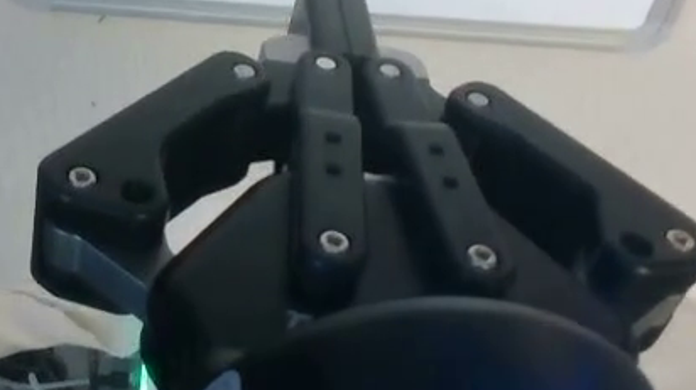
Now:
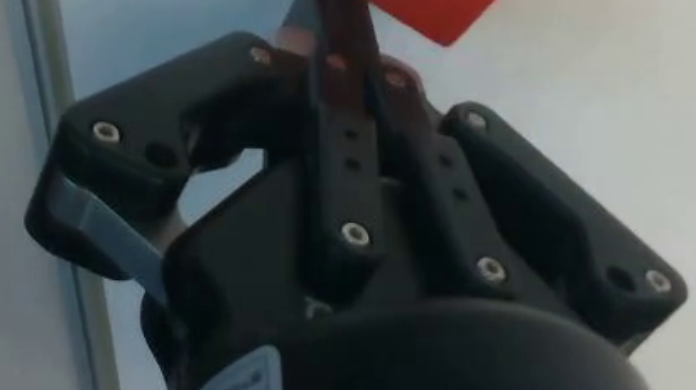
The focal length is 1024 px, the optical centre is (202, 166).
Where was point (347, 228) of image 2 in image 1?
moved
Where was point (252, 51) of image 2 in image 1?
moved
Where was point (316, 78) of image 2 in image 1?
moved
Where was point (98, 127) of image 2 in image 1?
moved
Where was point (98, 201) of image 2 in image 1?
moved
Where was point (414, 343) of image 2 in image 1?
on the gripper
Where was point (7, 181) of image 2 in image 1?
out of view
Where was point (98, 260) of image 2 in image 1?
on the gripper
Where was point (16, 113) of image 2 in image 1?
out of view
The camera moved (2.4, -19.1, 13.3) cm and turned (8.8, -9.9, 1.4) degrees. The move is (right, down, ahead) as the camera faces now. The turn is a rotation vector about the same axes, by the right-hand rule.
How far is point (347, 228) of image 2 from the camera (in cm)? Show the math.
Same point in image 1: it moved, so can't triangulate
Depth: about 14.1 cm
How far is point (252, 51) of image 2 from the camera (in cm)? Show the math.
Same point in image 1: it moved, so can't triangulate
Depth: about 19.1 cm
